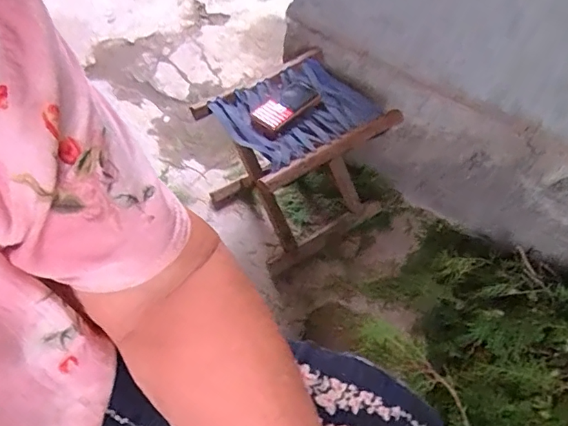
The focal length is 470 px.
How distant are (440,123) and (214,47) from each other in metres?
0.660

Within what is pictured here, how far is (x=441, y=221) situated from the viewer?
2.959 feet

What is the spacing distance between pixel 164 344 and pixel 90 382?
0.069 meters

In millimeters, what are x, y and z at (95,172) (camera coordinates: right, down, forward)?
(-92, -20, 230)

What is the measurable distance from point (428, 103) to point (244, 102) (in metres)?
0.311

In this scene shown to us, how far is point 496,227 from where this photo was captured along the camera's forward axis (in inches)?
33.28

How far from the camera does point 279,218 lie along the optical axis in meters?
0.809

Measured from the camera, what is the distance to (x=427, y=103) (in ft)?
2.616

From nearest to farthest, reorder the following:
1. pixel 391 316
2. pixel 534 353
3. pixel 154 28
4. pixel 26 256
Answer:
pixel 26 256 < pixel 534 353 < pixel 391 316 < pixel 154 28

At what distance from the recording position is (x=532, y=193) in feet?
2.505

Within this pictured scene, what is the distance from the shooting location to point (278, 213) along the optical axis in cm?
81.3

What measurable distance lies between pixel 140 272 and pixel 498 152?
0.666 m

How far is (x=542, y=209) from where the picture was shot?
76.9 centimetres

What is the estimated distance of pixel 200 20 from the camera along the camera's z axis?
1291 millimetres

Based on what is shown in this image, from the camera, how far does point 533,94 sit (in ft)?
3.355

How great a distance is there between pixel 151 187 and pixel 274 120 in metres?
0.495

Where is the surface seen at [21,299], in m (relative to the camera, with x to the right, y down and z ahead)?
(-0.135, 0.045, 0.242)

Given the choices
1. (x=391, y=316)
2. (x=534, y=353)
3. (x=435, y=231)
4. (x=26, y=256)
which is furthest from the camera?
(x=435, y=231)

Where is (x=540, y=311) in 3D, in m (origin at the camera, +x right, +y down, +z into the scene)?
(0.393, 0.152, 0.721)

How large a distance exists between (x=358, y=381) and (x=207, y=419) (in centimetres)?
9.6

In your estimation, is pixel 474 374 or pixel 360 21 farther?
pixel 360 21

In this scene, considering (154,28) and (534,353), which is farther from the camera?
(154,28)

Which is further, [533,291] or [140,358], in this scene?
[533,291]
